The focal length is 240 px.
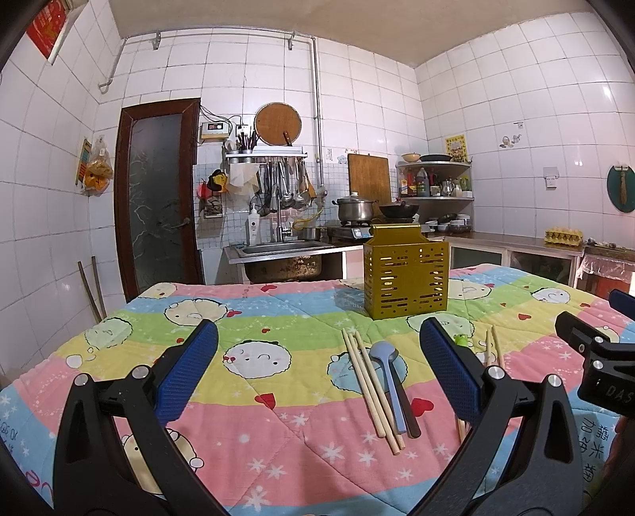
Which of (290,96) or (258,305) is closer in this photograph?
(258,305)

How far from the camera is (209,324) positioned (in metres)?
0.10

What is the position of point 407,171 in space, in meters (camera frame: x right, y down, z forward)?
(0.863, -0.782, 2.156)

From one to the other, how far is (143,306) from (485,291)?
0.76 m

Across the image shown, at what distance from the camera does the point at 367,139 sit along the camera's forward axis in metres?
2.02

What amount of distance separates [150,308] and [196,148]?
56.44 inches

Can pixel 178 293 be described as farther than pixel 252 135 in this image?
No

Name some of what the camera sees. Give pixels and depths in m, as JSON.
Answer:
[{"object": "quilt-covered table", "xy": [278, 310], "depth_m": 0.462}, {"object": "door", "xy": [157, 195], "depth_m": 1.423}, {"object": "dark-handled utensil", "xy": [407, 405], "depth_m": 0.194}, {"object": "pot", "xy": [353, 208], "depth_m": 1.584}, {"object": "blue spoon", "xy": [387, 365], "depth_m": 0.264}, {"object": "gold slotted utensil holder", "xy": [407, 274], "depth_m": 0.407}]

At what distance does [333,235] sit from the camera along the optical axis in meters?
1.67

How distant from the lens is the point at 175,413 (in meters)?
0.06

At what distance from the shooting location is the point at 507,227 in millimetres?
1647

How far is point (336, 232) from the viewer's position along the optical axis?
1.63 m

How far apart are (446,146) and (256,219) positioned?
2014 millimetres

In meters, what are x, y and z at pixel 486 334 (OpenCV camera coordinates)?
(0.261, 0.126, 0.299)

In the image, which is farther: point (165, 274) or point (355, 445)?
point (165, 274)

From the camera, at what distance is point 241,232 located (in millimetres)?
1684

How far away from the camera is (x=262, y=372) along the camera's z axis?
0.27 meters

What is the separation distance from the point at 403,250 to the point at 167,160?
5.594ft
